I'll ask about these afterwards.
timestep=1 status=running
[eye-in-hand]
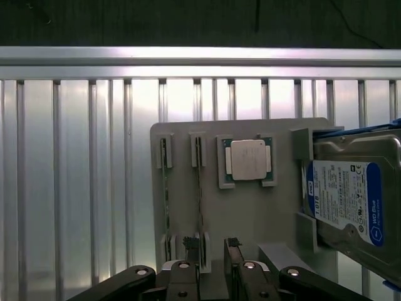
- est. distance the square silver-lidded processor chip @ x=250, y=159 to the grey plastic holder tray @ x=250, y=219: 7 cm
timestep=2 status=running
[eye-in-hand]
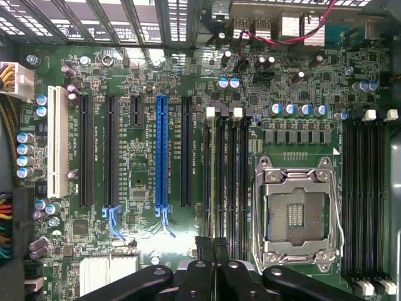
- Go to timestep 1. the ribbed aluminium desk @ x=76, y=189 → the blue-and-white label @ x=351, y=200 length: 27 cm
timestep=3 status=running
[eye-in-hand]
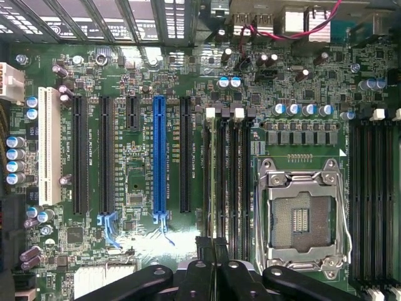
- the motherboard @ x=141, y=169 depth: 20 cm
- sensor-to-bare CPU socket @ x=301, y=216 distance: 21 cm
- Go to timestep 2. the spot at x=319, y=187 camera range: 21 cm
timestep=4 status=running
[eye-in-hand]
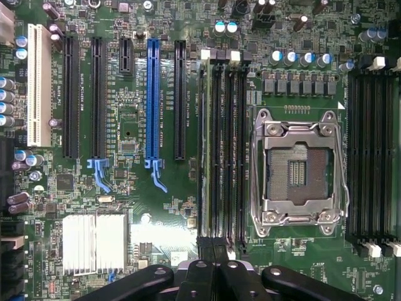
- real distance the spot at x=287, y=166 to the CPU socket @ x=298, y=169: 1 cm
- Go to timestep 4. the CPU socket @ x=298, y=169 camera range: 20 cm
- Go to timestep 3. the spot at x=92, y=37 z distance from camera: 19 cm
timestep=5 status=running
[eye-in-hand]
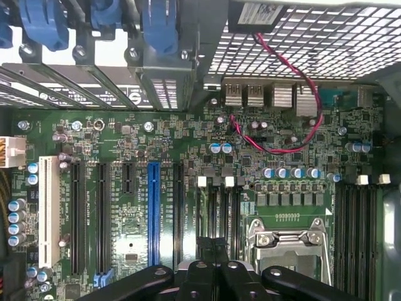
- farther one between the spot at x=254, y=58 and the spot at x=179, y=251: The spot at x=179, y=251
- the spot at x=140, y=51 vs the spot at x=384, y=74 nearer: The spot at x=140, y=51
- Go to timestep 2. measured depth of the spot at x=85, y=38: 19 cm
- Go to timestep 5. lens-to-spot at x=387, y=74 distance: 16 cm
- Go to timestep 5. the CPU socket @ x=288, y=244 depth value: 21 cm
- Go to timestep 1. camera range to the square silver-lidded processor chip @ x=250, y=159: 27 cm
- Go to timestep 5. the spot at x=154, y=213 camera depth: 21 cm
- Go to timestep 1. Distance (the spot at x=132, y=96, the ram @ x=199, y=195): 14 cm
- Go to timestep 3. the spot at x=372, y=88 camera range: 21 cm
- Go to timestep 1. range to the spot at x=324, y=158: 23 cm
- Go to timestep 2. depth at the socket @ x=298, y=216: 22 cm
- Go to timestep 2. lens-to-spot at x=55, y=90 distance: 19 cm
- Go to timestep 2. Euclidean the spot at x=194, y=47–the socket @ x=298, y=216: 17 cm
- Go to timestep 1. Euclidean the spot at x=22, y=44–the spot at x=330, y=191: 136 cm
